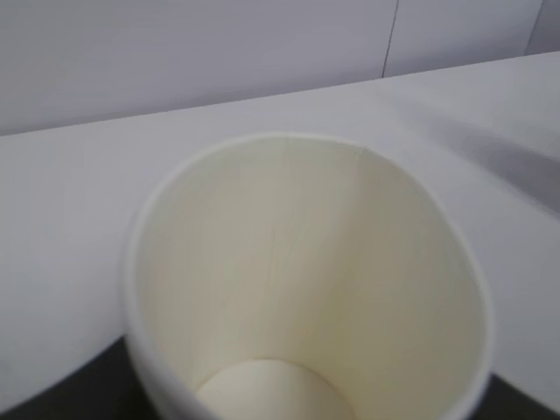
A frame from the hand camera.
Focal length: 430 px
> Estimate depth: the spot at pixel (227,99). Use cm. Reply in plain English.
The estimated depth of the spot at pixel (227,99) from the camera is 37.8 centimeters.
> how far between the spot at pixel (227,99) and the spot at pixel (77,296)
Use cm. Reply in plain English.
The straight-line distance between the spot at pixel (227,99) and the spot at pixel (77,296) is 24.4 centimeters.
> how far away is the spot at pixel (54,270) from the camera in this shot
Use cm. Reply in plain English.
In this image, the depth of the spot at pixel (54,270) is roughly 18.2 centimeters.
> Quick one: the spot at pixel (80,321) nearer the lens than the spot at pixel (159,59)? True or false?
True.
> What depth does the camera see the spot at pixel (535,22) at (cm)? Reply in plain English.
The distance from the camera to the spot at pixel (535,22) comes out to 60.8 centimeters.
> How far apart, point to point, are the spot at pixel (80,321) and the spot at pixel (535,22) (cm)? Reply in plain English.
Taking depth into account, the spot at pixel (80,321) and the spot at pixel (535,22) are 68.6 centimeters apart.
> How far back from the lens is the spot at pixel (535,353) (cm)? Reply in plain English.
The spot at pixel (535,353) sits 16.6 centimeters from the camera.
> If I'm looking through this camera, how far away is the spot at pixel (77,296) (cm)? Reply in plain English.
The spot at pixel (77,296) sits 17.1 centimeters from the camera.
